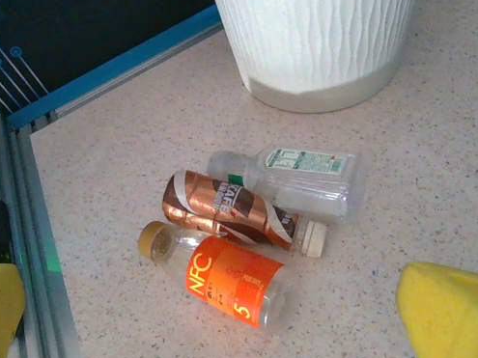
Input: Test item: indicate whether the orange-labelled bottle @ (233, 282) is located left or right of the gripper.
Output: right
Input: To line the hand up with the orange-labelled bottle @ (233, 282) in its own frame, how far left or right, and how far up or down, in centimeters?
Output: 2.3 cm to the right, 17.1 cm down
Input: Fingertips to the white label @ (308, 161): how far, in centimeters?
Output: 29.2 cm
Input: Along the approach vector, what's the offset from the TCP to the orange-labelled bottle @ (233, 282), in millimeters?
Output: 163 mm
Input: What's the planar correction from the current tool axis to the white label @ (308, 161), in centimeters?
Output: 9.9 cm to the right, 10.6 cm down
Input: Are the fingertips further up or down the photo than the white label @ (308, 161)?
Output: down
